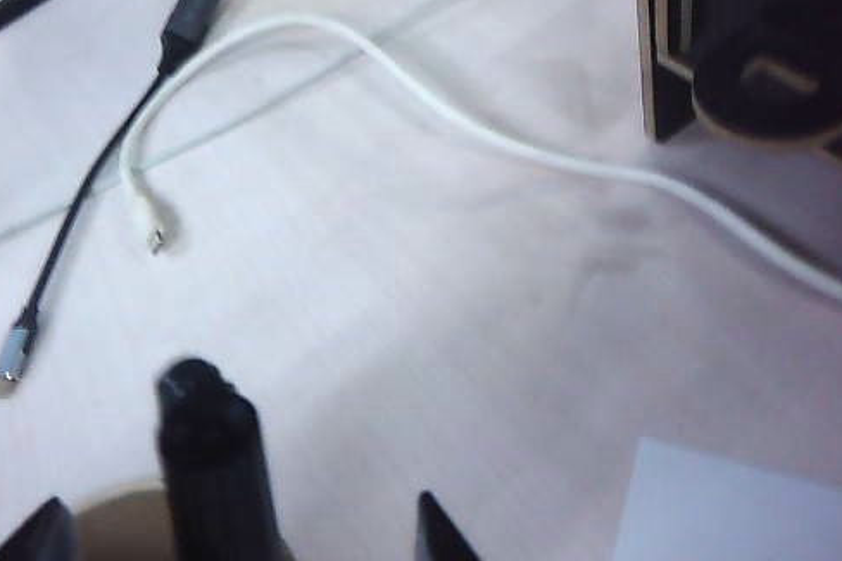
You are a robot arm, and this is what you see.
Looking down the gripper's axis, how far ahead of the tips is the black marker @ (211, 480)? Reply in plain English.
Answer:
About 0.010m.
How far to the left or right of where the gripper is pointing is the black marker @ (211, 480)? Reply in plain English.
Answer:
Around 0.007m left.
